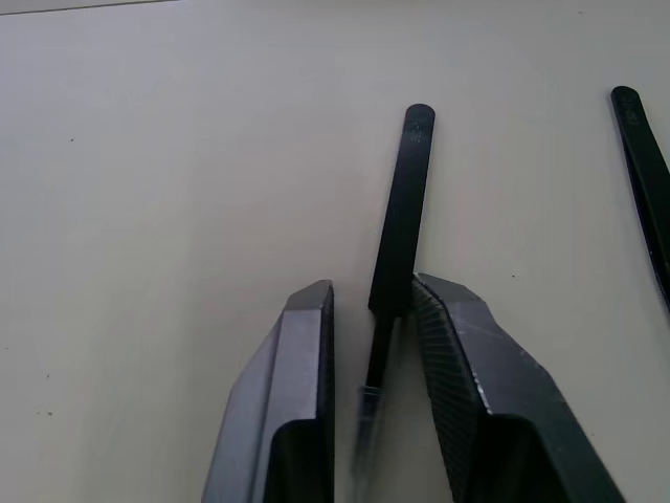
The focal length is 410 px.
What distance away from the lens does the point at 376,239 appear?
0.370 feet

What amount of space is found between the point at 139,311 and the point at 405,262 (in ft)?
0.225

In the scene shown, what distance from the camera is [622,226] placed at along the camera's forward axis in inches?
4.60

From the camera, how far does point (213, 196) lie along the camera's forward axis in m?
0.119

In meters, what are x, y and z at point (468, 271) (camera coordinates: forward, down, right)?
(0.108, 0.006, 0.035)

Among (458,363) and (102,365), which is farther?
(102,365)

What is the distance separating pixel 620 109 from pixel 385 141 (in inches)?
3.17

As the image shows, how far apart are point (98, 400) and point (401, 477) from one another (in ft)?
0.230

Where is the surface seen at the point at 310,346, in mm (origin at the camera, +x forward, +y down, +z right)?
(69, 16, -4)

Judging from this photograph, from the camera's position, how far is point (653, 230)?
0.370 feet

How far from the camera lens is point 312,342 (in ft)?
0.228

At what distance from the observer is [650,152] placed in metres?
0.125

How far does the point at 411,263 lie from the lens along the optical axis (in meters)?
0.103

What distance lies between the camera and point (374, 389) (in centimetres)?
9.2

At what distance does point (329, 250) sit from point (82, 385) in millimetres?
68

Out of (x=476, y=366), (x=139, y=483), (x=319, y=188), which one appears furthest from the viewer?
(x=319, y=188)

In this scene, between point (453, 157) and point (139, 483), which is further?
point (453, 157)

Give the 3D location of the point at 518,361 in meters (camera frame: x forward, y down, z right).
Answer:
(0.065, 0.017, 0.029)

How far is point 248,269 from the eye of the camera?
0.359 feet

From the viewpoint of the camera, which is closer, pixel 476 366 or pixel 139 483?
pixel 476 366

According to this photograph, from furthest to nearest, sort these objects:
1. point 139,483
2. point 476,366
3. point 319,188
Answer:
point 319,188
point 139,483
point 476,366

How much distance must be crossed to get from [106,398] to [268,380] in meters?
0.053

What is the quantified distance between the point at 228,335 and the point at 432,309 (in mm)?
51
